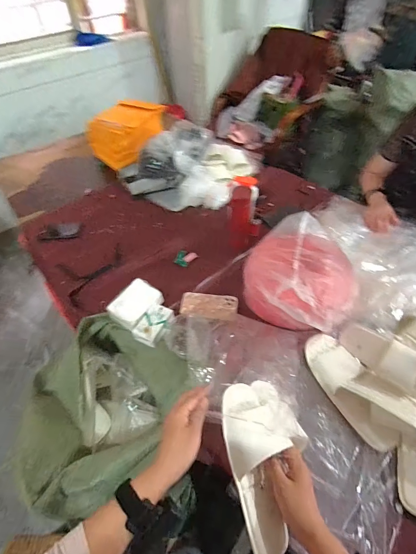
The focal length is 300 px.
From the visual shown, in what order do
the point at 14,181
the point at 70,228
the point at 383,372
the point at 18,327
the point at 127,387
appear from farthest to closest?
the point at 18,327 → the point at 14,181 → the point at 70,228 → the point at 127,387 → the point at 383,372

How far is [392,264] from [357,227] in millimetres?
190

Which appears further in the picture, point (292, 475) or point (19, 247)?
point (19, 247)

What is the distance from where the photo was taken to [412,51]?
1.765m

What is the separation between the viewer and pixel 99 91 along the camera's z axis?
6.015 feet

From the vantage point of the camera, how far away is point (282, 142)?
1749 mm

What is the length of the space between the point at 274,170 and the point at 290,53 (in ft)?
3.240

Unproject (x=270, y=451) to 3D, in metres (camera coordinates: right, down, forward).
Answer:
(0.092, 0.256, 0.446)

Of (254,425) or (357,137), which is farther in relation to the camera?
(357,137)

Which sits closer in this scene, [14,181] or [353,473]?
[353,473]

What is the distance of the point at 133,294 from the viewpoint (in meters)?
0.853

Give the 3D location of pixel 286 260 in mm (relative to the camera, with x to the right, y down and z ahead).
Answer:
(196, -42, 759)

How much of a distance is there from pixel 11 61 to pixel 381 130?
1.933 metres

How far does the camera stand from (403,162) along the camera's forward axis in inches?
43.15

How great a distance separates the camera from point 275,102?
64.26 inches

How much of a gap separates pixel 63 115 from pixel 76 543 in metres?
2.014

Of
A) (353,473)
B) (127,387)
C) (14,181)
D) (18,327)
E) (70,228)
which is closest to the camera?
(353,473)

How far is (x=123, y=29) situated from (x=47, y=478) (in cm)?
227.8

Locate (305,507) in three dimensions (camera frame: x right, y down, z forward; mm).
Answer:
(132, 311, 409)

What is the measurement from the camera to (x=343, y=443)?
65.5cm

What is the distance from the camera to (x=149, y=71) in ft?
6.237

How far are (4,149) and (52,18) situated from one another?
776mm

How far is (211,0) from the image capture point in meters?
1.542
